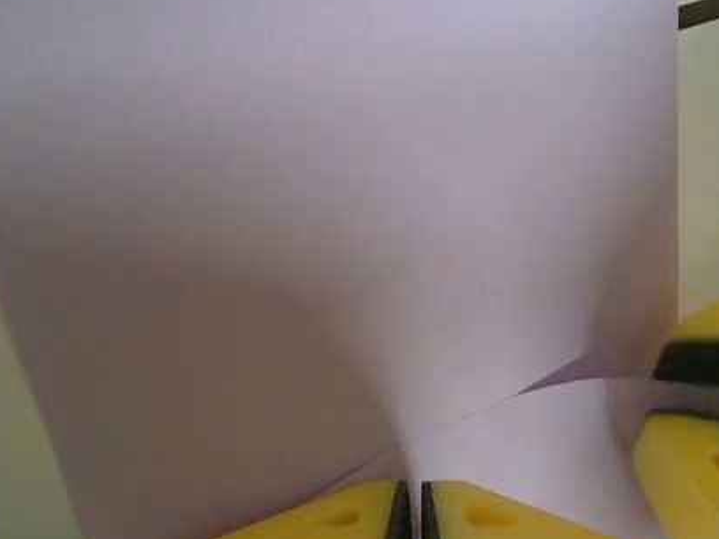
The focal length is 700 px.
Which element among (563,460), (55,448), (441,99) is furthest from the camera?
(563,460)

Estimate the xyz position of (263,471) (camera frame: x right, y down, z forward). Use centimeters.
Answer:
(-1.1, 2.4, 8.4)

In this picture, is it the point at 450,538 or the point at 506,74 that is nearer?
the point at 450,538

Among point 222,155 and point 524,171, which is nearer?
point 222,155

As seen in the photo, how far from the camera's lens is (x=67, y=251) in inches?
2.68

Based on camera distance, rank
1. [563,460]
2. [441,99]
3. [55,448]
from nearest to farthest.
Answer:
[55,448], [441,99], [563,460]

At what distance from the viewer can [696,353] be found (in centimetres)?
10.3

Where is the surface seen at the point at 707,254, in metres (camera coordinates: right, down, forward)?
(0.067, -0.003, 0.130)

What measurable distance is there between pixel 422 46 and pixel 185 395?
0.05 meters

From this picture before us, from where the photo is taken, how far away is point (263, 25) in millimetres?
76

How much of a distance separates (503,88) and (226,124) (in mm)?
41

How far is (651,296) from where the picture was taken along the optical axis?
4.80 inches

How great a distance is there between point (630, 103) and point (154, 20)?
0.08 meters

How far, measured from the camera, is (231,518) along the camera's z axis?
3.24 inches

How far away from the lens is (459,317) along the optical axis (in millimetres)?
97

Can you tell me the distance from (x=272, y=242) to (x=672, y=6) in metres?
0.08

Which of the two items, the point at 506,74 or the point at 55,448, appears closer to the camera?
the point at 55,448

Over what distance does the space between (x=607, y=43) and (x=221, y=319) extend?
73 millimetres

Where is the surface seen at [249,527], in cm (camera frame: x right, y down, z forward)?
(-1.2, 2.8, 7.7)

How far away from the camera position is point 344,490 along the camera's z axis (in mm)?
86

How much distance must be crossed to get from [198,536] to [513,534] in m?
0.04

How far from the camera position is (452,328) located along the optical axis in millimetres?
97

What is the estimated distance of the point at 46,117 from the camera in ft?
0.21
